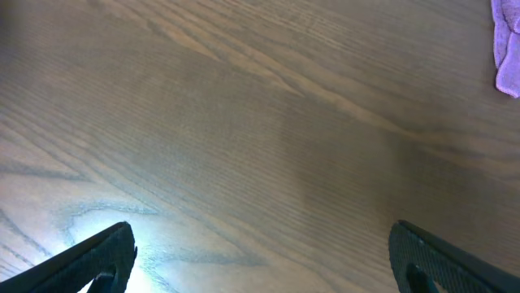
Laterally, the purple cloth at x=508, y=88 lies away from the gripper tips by 11.6 inches right.
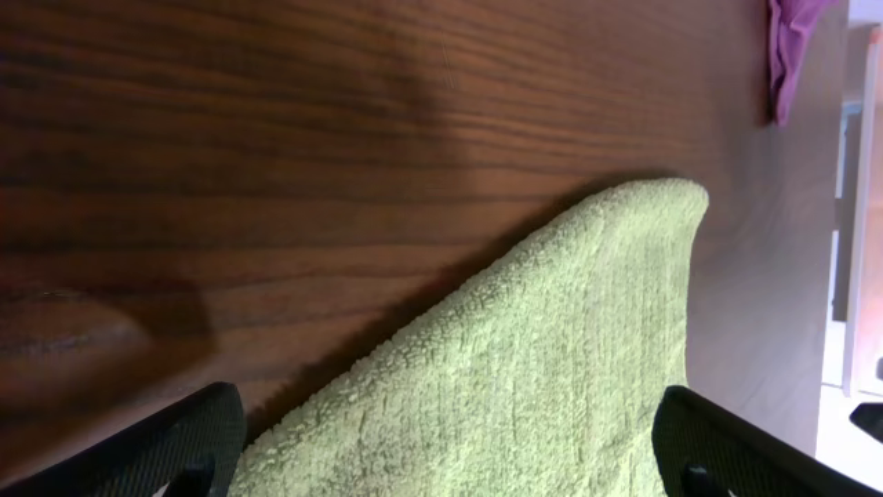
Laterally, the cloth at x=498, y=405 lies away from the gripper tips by 0.9 inches right.
